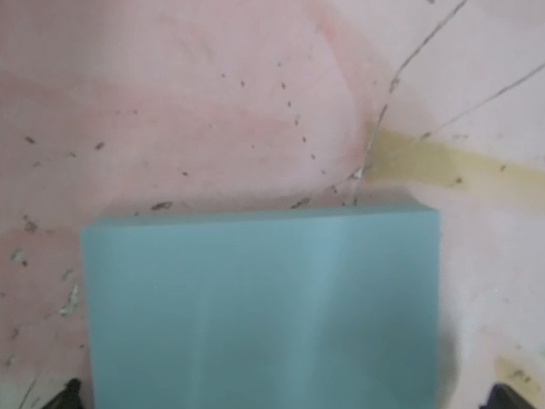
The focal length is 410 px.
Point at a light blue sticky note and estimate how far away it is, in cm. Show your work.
Location: (262, 323)
Edge pixels: (94, 391), (436, 375)
Size in the image = √((436 - 94)² + (391 - 375)²) = 342 px
Physical size ≈ 7.6 cm
Depth = focal length · physical size / size in the image = 410 · 7.6 / 342 = 9.1 cm
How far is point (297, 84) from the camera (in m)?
0.094
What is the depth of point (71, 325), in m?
0.095
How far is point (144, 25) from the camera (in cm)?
8.9
